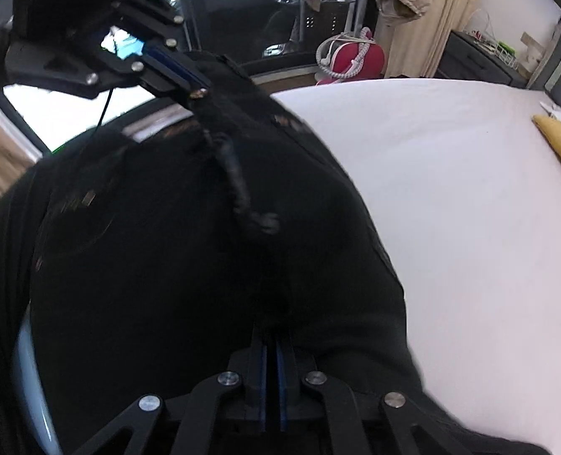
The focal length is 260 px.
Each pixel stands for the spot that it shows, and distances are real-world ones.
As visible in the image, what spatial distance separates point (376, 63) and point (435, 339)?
50.47 inches

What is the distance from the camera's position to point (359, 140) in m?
0.292

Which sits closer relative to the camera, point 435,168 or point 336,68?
point 435,168

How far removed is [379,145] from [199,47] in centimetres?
109.1

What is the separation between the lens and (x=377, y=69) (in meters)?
1.065

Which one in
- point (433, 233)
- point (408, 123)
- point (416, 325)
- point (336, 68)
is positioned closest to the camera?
point (416, 325)

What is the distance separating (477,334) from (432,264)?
94 mm

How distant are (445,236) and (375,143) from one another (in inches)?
5.40

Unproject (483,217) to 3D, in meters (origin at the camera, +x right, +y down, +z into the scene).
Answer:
(0.259, -0.023, 0.253)

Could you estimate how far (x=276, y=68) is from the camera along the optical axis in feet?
4.142

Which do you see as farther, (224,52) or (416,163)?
(224,52)

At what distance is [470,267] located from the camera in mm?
224

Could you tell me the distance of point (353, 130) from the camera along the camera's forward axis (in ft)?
0.981

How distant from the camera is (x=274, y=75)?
1.248m

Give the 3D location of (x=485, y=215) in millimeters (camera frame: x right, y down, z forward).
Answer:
(265, -26, 255)

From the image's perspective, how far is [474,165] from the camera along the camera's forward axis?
29.4 centimetres

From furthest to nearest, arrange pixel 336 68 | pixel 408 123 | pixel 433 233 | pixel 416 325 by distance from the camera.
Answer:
pixel 336 68
pixel 408 123
pixel 433 233
pixel 416 325

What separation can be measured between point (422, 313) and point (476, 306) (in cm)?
7.6

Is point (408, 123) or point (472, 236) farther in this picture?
point (408, 123)

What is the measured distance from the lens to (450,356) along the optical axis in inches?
7.21

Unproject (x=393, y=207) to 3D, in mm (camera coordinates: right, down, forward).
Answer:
(118, -24, 251)

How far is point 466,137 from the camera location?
321mm

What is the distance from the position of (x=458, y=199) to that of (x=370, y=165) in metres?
0.122
